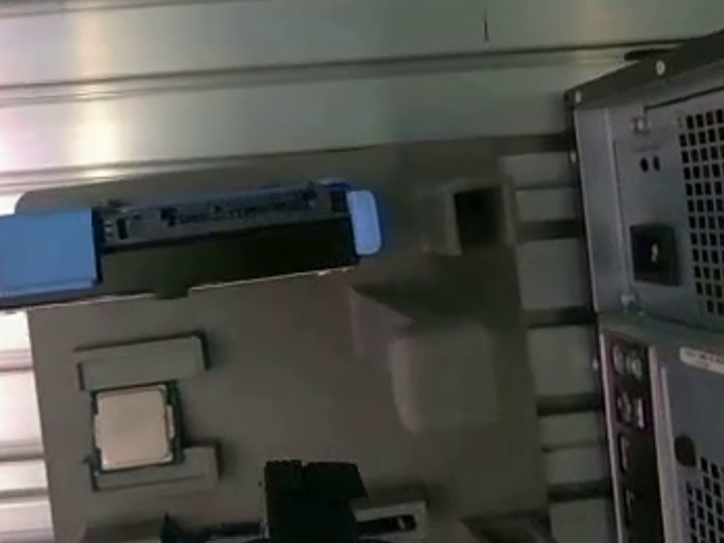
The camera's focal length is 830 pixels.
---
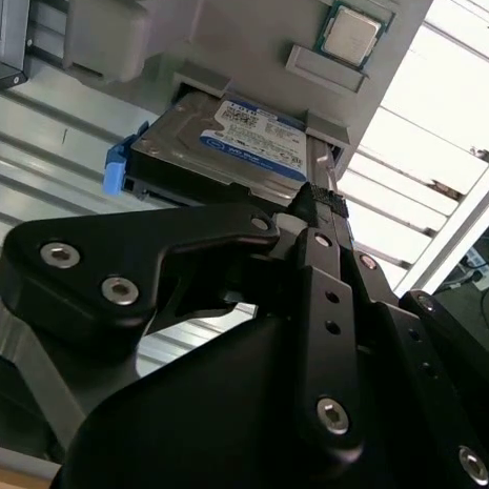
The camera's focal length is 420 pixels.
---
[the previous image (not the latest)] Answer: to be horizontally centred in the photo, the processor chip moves right.
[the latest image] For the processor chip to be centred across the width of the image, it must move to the left.
